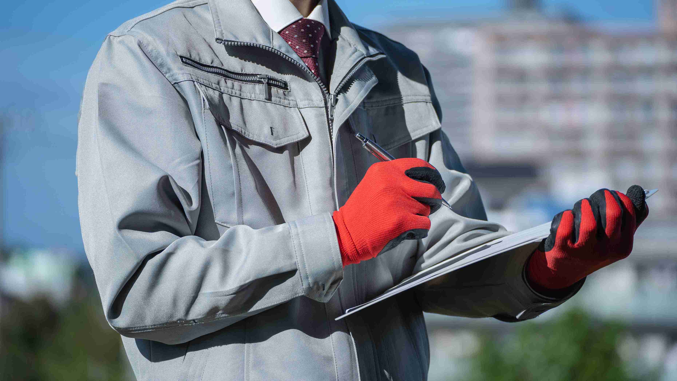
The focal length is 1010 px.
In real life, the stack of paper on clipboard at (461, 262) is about 0.31 meters long.
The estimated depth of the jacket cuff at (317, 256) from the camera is 1.25 meters.
